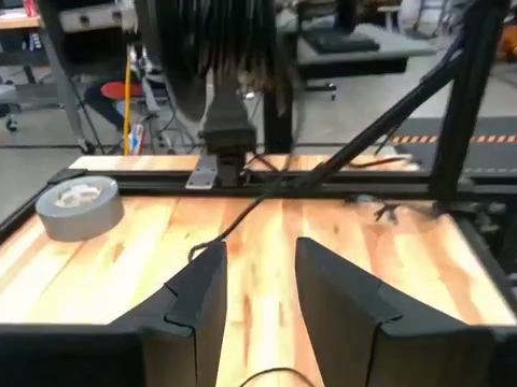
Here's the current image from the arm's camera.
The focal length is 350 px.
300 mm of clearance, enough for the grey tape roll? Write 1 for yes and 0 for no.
1

